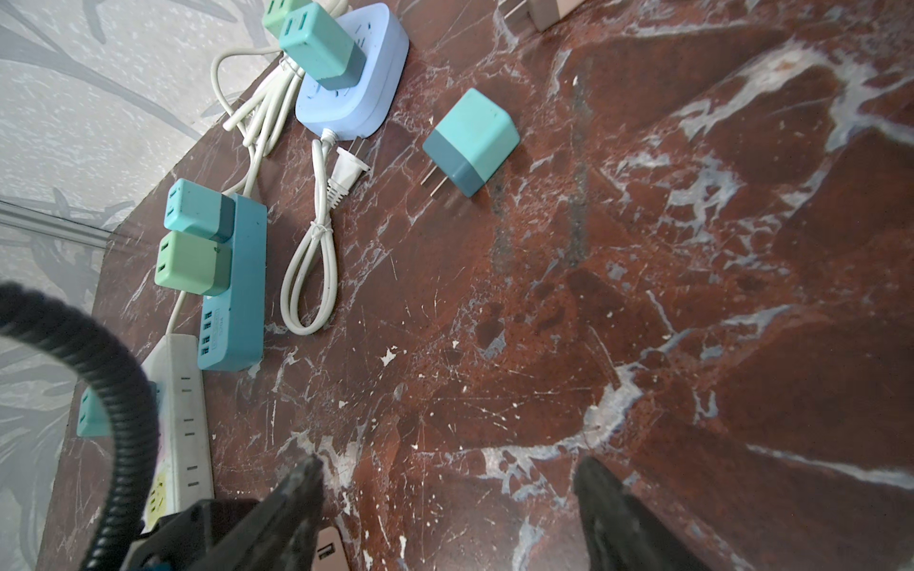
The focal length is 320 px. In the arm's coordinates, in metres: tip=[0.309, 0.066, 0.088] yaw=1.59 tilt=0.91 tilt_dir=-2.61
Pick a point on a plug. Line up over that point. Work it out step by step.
Plug: pixel (350, 165)
Where the gripper would land: (528, 438)
Offset right in the image ~ -0.123 m
Offset up in the image ~ 0.184 m
Image right, in the arm's axes = (cos(yaw), sin(yaw)) = (cos(1.59), sin(1.59)) = (-0.019, 1.000)
Image up, in the arm's axes = (-sin(yaw), cos(yaw)) = (-1.000, -0.019)
Move = offset right * image right + offset up * image up = -0.123 * (-0.019, 1.000) + 0.184 * (-1.000, -0.019) = (-0.182, -0.126) m
New position = tip + move = (0.309, 0.066) + (-0.182, -0.126) = (0.127, -0.060) m
Distance to move = sqrt((-0.182)**2 + (-0.126)**2) = 0.221 m
Already lined up (within 0.02 m)? 0.221 >= 0.02, so no
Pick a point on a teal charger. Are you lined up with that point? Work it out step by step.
Teal charger: pixel (474, 137)
Where the gripper would land: (528, 438)
Offset right in the image ~ -0.010 m
Offset up in the image ~ 0.152 m
Image right, in the arm's axes = (cos(yaw), sin(yaw)) = (cos(1.59), sin(1.59)) = (-0.019, 1.000)
Image up, in the arm's axes = (-sin(yaw), cos(yaw)) = (-1.000, -0.019)
Move = offset right * image right + offset up * image up = -0.010 * (-0.019, 1.000) + 0.152 * (-1.000, -0.019) = (-0.152, -0.013) m
New position = tip + move = (0.309, 0.066) + (-0.152, -0.013) = (0.157, 0.053) m
Distance to move = sqrt((-0.152)**2 + (-0.013)**2) = 0.153 m
Lined up (within 0.02 m)? 0.153 >= 0.02, so no
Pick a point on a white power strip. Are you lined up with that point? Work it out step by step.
White power strip: pixel (182, 482)
Where the gripper would land: (528, 438)
Offset right in the image ~ -0.293 m
Offset up in the image ~ -0.046 m
Image right, in the arm's axes = (cos(yaw), sin(yaw)) = (cos(1.59), sin(1.59)) = (-0.019, 1.000)
Image up, in the arm's axes = (-sin(yaw), cos(yaw)) = (-1.000, -0.019)
Move = offset right * image right + offset up * image up = -0.293 * (-0.019, 1.000) + (-0.046) * (-1.000, -0.019) = (0.052, -0.292) m
New position = tip + move = (0.309, 0.066) + (0.052, -0.292) = (0.361, -0.226) m
Distance to move = sqrt(0.052**2 + (-0.292)**2) = 0.297 m
Lined up (within 0.02 m)? 0.297 >= 0.02, so no
